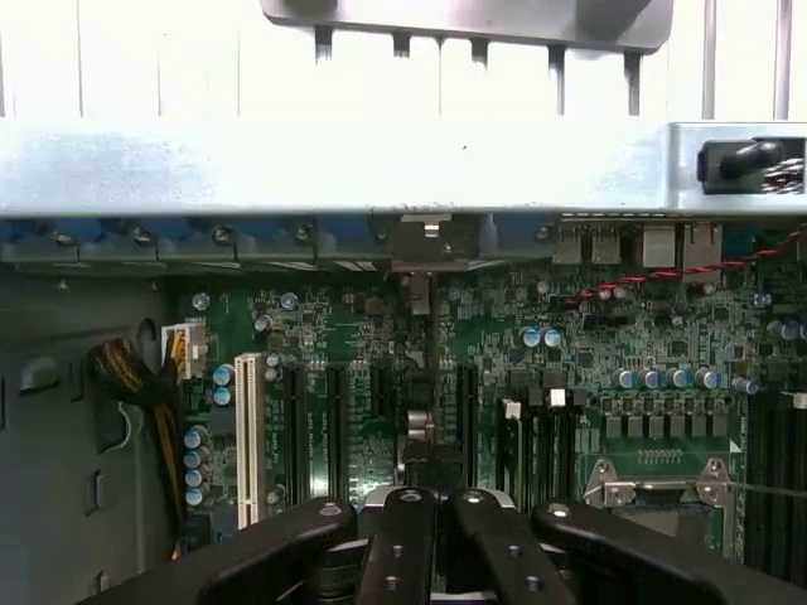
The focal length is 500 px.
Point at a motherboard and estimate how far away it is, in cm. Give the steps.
Pixel: (607, 400)
Endpoints: (185, 412), (747, 409)
Span in pixels = sqrt((747 - 185)**2 + (412 - 409)**2) = 562 px
Actual span ~ 27.1 cm
Distance = focal length * actual span / span in pixels = 500 * 27.1 / 562 = 24.1 cm
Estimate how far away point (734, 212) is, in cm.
8.9
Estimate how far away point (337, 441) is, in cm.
23.5
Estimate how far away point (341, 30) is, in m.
0.25
